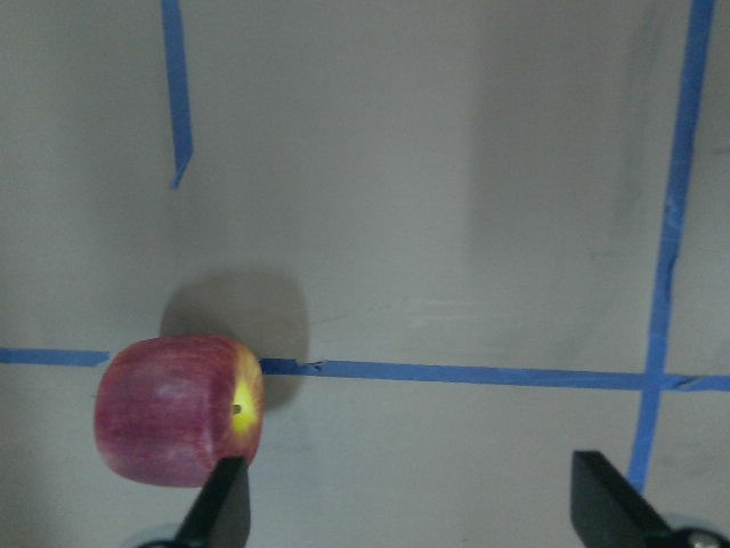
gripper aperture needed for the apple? 7.6 centimetres.
